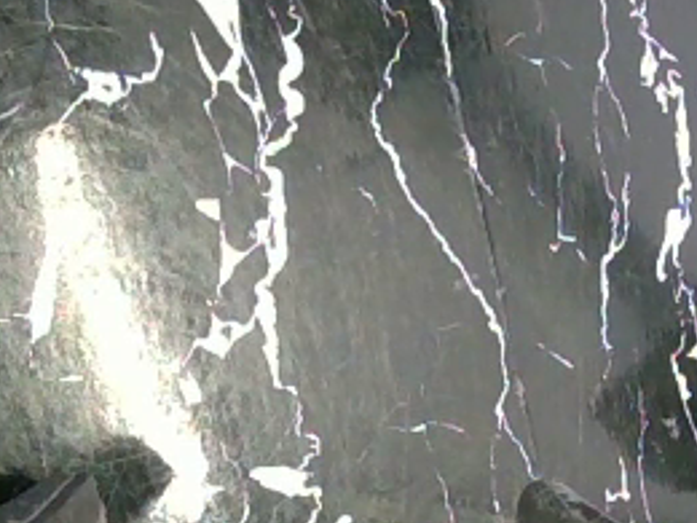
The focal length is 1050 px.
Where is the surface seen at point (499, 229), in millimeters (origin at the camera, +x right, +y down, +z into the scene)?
(32, -6, 223)

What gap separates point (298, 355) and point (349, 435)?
19 millimetres

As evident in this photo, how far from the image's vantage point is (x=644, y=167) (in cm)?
26.6

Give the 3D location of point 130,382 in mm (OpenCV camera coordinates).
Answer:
(-33, 18, 157)

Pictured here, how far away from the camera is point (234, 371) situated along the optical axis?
17.2 centimetres

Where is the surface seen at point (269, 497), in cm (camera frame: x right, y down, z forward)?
(-1.4, 4.0, 17.5)

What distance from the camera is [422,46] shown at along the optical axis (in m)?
0.209

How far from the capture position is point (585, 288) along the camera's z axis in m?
0.245

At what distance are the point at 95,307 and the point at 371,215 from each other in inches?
2.40

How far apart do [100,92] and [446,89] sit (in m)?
0.080

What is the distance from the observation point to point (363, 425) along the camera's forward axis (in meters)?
0.192

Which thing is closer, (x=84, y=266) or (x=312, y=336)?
(x=84, y=266)

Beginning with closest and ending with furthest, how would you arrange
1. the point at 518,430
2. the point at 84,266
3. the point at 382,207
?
the point at 84,266
the point at 382,207
the point at 518,430

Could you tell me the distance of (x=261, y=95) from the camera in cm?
17.9

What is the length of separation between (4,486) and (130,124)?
5.7 cm

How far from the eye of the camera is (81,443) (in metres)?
0.151

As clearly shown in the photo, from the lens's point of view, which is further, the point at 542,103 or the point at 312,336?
the point at 542,103

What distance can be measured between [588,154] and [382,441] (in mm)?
92

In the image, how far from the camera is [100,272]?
6.12 inches

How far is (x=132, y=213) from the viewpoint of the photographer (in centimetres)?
16.0

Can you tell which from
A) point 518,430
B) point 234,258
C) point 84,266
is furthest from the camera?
point 518,430
